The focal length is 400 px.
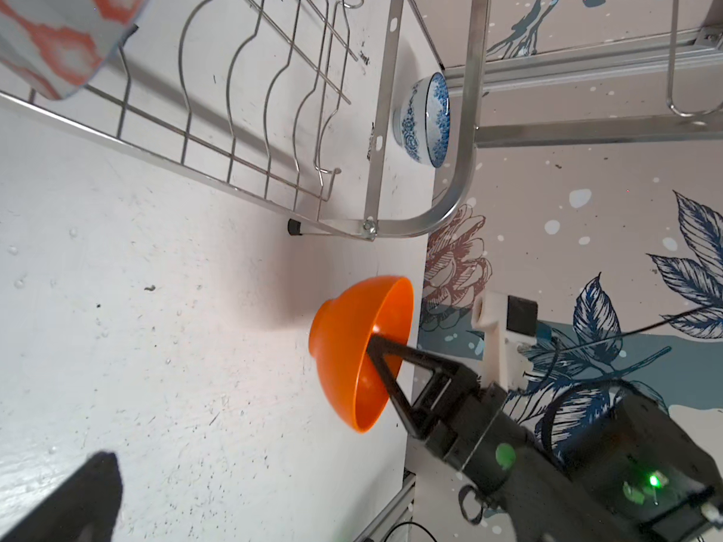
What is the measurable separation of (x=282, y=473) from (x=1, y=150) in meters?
0.34

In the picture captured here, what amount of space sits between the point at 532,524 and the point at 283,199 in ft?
0.96

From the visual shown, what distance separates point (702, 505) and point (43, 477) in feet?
1.23

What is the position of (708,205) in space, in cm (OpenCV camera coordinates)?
(50.7, -9.5, 65.9)

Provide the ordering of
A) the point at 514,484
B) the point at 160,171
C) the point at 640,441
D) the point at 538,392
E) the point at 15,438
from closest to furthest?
the point at 514,484, the point at 15,438, the point at 160,171, the point at 640,441, the point at 538,392

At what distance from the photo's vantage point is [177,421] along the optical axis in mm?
265

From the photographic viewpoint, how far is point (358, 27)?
432 millimetres

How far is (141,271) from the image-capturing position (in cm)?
22.6

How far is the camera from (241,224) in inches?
11.77

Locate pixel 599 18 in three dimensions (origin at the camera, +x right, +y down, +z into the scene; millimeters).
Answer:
(367, -371, 655)

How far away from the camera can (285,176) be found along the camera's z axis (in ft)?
1.12

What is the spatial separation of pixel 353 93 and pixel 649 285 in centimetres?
54.8

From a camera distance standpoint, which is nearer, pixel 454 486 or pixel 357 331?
pixel 357 331

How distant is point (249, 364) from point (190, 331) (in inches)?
2.94

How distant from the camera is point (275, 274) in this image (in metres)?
0.35

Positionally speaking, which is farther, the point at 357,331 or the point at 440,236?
the point at 440,236

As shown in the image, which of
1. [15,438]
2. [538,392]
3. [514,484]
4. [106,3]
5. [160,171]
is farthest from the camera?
[538,392]

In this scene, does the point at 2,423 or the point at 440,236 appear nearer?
the point at 2,423

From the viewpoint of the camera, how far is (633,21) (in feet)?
2.14

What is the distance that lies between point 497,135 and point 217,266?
0.22m

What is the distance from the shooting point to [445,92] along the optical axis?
576mm

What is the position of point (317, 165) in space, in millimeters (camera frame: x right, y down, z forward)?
(-44, -97, 384)

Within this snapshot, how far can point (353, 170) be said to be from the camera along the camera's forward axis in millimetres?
462
